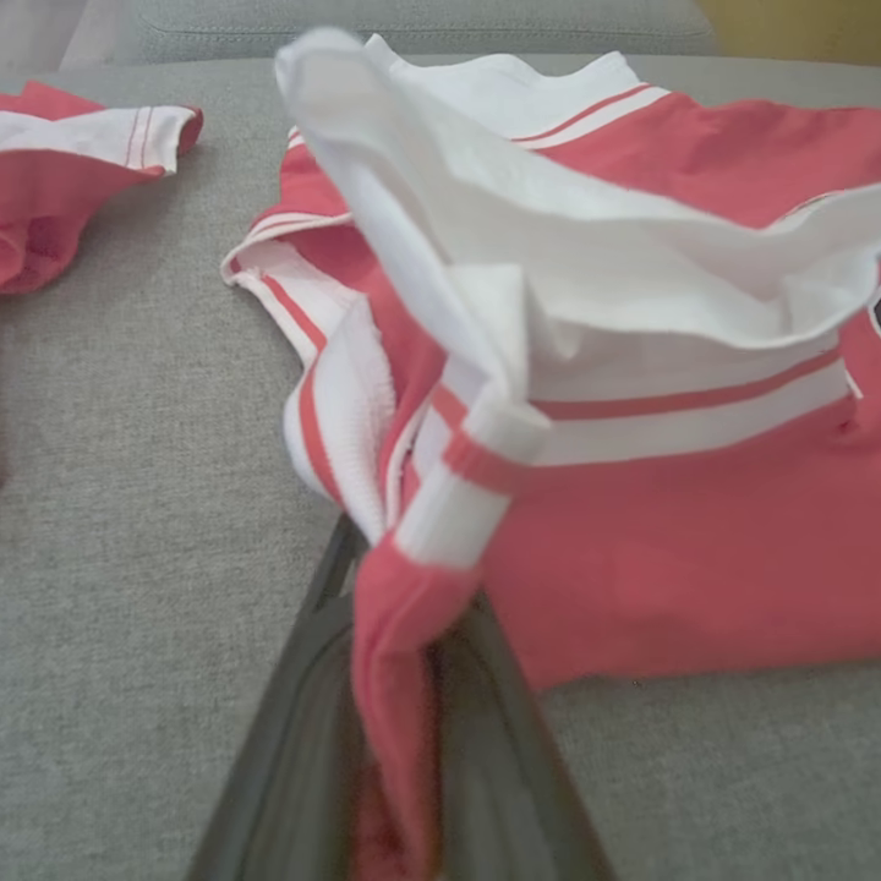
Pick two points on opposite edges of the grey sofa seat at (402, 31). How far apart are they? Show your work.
True size ≈ 53.2 cm
Edges: (122, 31), (712, 31)
Size in the image = 712 − 122 = 590 px
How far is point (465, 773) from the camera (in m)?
0.063
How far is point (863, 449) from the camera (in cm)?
15.1
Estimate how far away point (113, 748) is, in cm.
11.2
